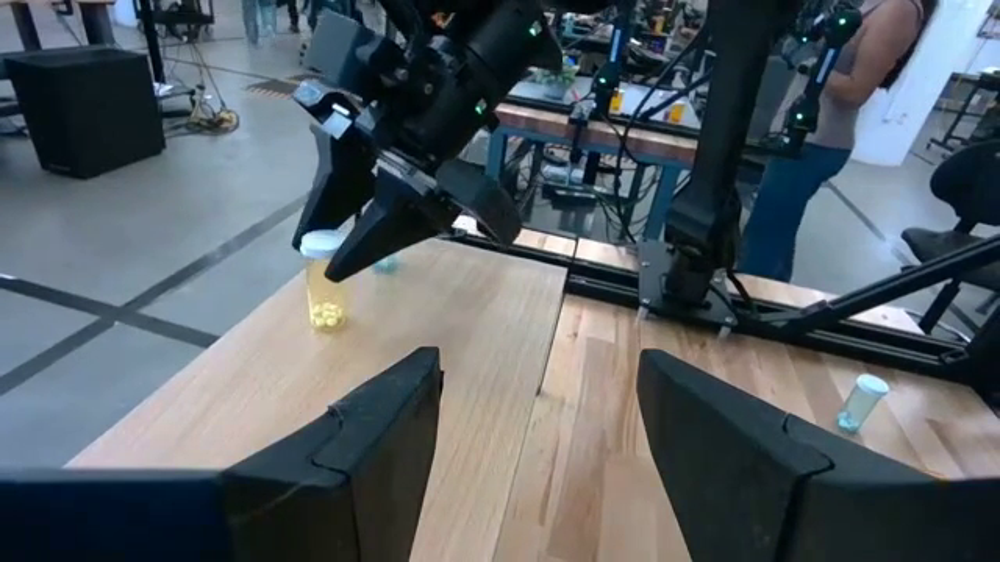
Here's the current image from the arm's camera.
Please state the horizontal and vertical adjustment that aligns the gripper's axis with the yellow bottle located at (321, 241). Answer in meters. left: 0.120 and down: 0.023
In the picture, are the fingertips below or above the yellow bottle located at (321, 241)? below
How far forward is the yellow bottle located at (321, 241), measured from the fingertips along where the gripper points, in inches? 7.7
